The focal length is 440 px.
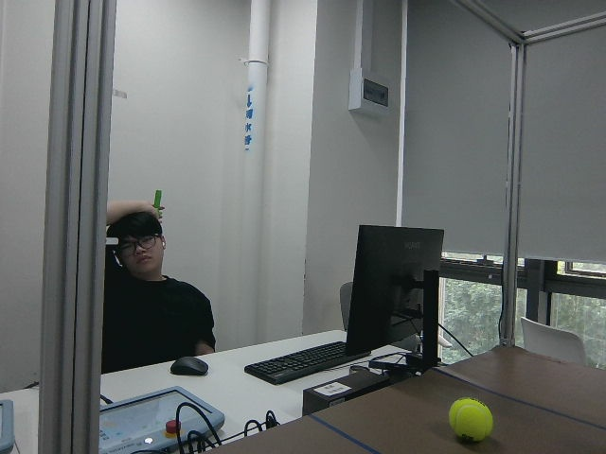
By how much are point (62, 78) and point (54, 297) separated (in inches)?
9.71

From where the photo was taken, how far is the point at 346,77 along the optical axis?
266.7 centimetres

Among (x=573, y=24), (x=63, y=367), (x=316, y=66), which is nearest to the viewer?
(x=63, y=367)

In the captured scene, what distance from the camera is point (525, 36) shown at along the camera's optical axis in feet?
3.799

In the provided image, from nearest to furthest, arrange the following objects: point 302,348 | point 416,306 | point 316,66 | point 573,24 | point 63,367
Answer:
point 63,367
point 573,24
point 416,306
point 302,348
point 316,66

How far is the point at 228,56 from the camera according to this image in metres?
2.747

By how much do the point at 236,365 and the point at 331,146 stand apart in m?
1.592

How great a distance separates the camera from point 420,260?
131.4 centimetres

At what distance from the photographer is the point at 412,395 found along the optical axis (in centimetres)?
90.6

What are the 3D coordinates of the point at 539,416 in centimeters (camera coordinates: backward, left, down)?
(-82.8, -44.6, 35.6)

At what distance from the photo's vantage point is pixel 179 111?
2.551 m

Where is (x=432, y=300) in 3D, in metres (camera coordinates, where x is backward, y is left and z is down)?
(-1.189, -0.349, 0.194)

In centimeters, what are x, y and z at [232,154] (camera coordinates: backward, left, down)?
(-277.8, 44.6, -47.0)

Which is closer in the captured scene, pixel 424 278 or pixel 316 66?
pixel 424 278

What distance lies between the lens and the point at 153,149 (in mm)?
2462

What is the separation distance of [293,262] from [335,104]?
0.972 m

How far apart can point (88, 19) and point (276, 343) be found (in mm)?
1300

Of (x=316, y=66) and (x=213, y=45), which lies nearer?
(x=316, y=66)

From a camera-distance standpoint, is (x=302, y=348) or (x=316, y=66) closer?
(x=302, y=348)

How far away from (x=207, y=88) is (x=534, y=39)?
1.959 metres

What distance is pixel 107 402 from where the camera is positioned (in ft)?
3.332

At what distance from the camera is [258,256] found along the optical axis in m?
2.719

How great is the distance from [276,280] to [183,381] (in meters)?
1.445
